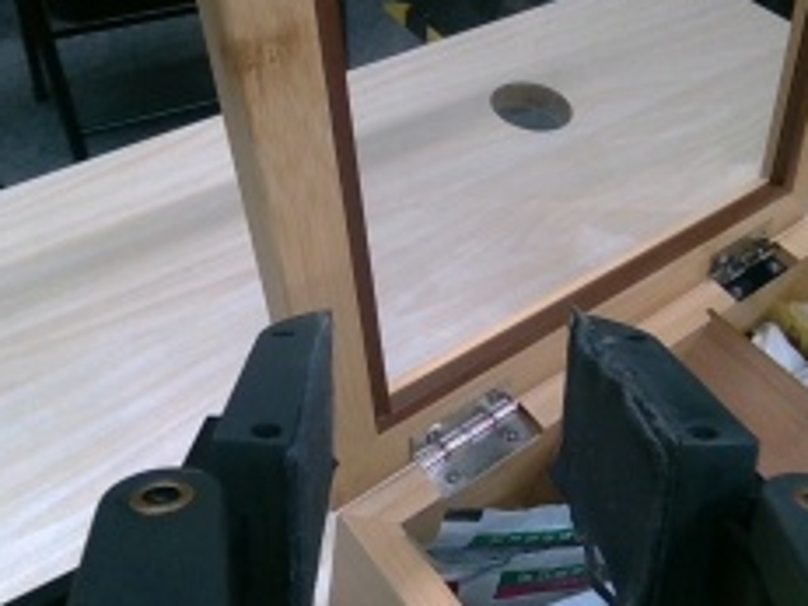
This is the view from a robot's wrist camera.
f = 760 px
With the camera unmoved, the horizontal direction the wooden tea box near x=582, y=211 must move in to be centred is left.
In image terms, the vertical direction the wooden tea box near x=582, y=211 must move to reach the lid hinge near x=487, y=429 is down.
